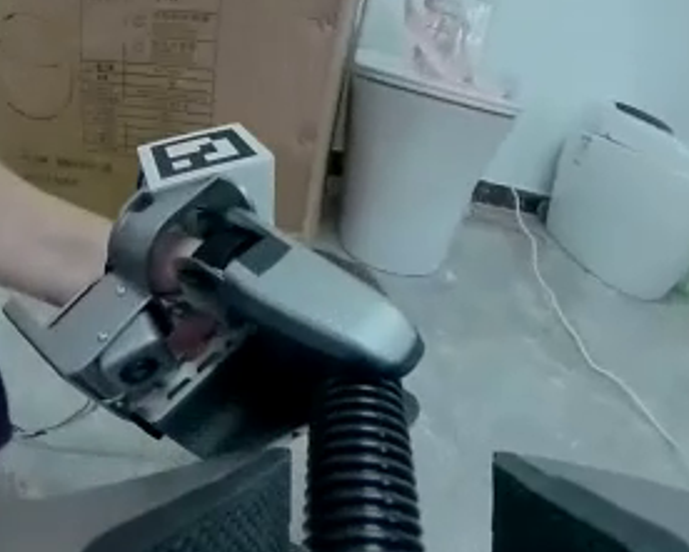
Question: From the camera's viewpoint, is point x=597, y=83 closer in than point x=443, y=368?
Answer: No

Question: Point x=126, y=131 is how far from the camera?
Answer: Approximately 408 mm

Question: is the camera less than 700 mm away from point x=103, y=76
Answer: Yes

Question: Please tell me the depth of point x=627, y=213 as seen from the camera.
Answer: Approximately 899 mm

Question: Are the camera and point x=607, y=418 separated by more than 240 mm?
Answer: Yes

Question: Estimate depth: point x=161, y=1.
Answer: Approximately 330 mm

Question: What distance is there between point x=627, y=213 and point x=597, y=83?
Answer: Approximately 589 mm

